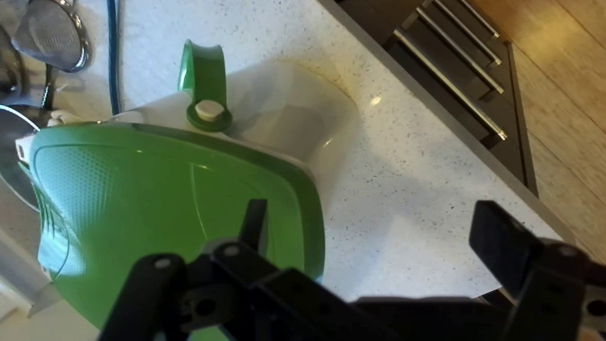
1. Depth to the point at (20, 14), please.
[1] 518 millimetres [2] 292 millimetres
[1] 518 millimetres
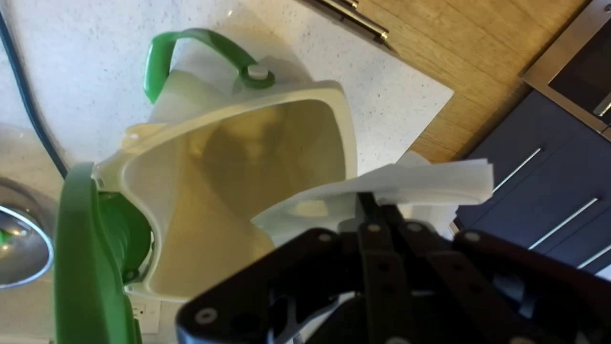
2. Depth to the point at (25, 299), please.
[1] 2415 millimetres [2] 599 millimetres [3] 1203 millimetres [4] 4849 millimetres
[2] 599 millimetres
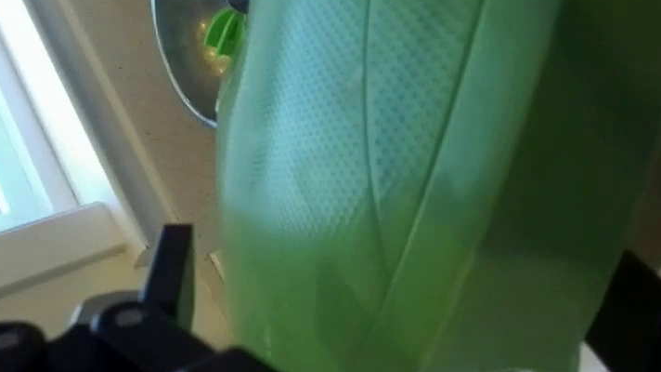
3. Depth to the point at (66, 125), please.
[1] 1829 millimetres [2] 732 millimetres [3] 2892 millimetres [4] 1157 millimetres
[2] 732 millimetres
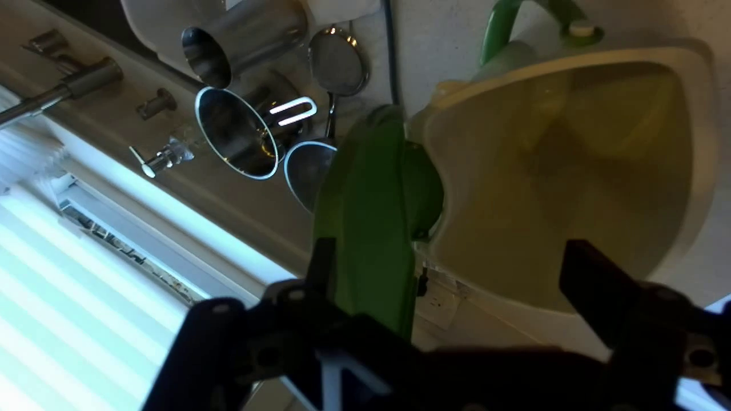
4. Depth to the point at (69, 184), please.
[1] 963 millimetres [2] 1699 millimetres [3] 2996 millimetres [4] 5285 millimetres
[1] 963 millimetres
